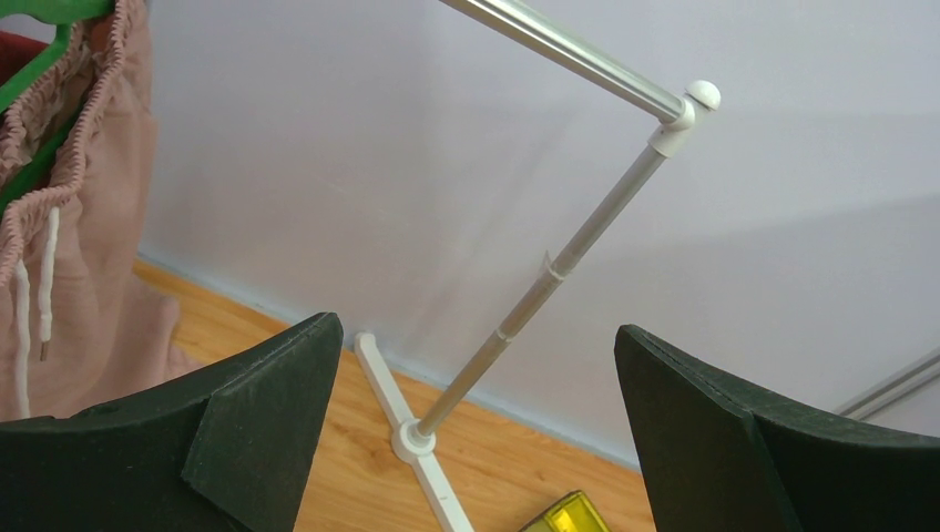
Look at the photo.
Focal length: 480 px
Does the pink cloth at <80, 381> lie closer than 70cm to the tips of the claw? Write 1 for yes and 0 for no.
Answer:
1
